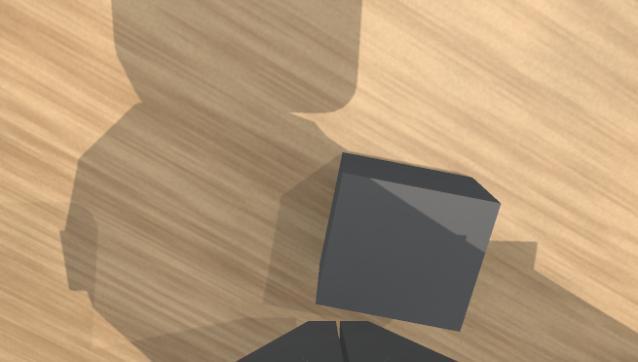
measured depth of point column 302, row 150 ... 4.1 in
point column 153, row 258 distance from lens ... 4.4 in
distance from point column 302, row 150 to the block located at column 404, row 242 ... 1.2 in
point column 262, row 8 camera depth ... 3.8 in
